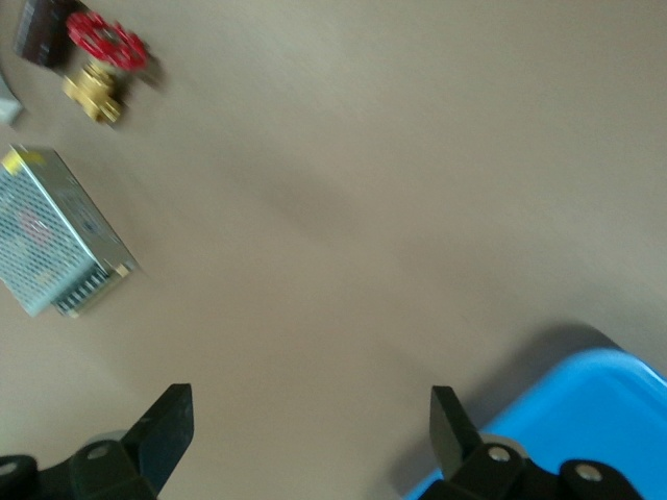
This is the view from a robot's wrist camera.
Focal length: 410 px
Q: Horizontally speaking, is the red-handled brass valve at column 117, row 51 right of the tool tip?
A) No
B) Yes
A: A)
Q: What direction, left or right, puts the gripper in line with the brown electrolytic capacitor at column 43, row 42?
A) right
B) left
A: B)
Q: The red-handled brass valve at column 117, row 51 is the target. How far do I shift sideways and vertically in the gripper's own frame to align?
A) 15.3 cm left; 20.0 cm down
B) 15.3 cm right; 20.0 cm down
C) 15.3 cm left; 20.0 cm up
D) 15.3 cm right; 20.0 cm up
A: C)
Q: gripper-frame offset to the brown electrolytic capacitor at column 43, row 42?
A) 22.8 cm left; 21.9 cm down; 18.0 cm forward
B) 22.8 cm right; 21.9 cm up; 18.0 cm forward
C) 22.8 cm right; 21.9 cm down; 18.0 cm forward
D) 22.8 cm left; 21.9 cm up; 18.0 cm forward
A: D)
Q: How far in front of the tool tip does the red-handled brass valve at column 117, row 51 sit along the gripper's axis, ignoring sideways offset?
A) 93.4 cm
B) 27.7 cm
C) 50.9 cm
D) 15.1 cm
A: D)
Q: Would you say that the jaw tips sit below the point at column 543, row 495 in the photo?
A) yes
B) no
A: B)
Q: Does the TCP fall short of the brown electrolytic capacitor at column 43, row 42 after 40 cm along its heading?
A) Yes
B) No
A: B)
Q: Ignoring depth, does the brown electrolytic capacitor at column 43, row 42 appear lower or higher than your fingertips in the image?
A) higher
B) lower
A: A)
